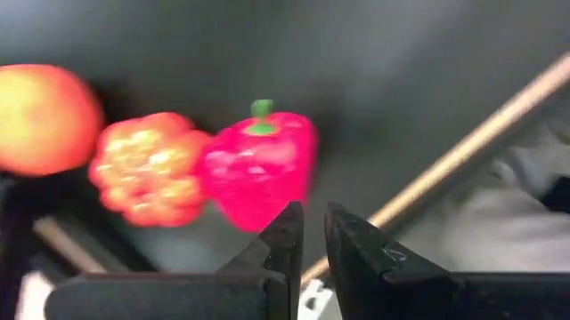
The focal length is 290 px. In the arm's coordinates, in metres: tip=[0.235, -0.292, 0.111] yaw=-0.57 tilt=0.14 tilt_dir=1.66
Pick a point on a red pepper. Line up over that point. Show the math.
Red pepper: at (259, 166)
Spot straight below the gripper: (314, 166)
Offset right in the image ≈ -0.031 m
Offset up in the image ≈ 0.004 m
Image right, in the arm's axes = (cos(yaw), sin(yaw)) = (cos(-0.57), sin(-0.57)) = (0.842, -0.540)
Image up, in the arm's axes = (-sin(yaw), cos(yaw)) = (0.540, 0.842)
Move = offset right * image right + offset up * image up = -0.031 * (0.842, -0.540) + 0.004 * (0.540, 0.842) = (-0.024, 0.020) m
New position = tip + move = (0.235, -0.292) + (-0.024, 0.020) = (0.211, -0.272) m
Length of the move = sqrt((-0.024)^2 + 0.020^2) = 0.031 m
Already lined up (within 0.02 m)? 0.031 >= 0.02, so no
